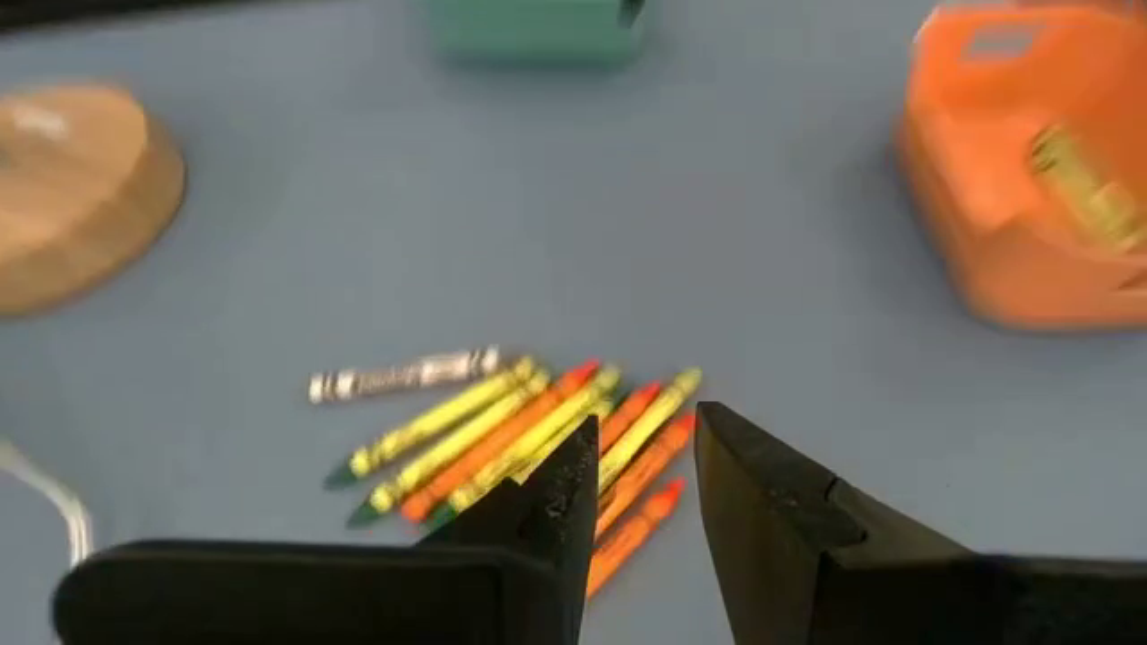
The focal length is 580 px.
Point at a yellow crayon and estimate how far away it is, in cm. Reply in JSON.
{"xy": [570, 409], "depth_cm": 22.7}
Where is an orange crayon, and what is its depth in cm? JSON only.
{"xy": [671, 441], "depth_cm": 21.7}
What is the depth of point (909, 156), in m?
0.283
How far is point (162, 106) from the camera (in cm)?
35.6
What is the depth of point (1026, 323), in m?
0.235
